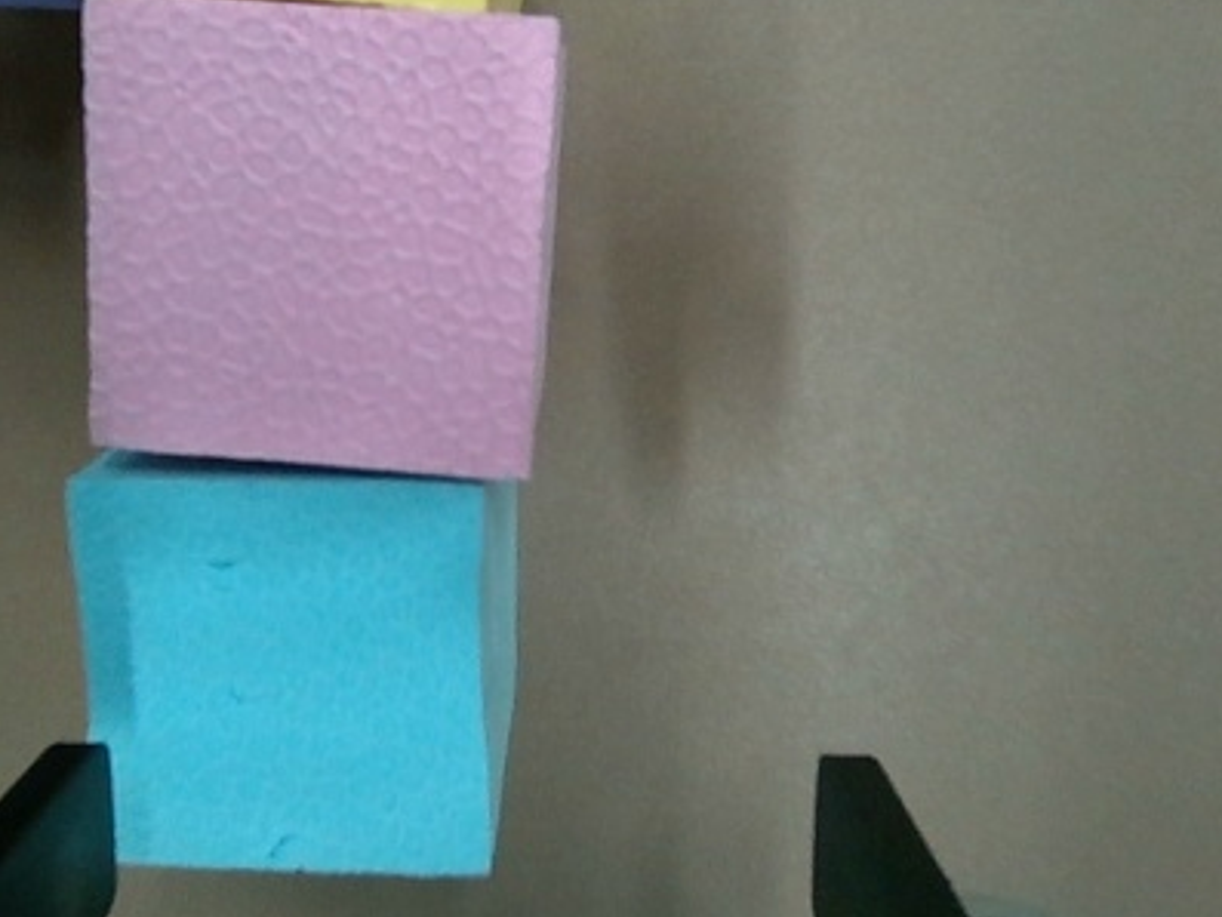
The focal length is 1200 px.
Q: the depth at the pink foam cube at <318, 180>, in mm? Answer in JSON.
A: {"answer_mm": 149}
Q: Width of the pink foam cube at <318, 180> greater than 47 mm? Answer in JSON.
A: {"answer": true}
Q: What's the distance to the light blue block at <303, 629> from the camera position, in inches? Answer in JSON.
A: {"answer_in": 6.3}
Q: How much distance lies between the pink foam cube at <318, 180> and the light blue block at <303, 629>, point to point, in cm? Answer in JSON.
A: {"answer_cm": 6.0}
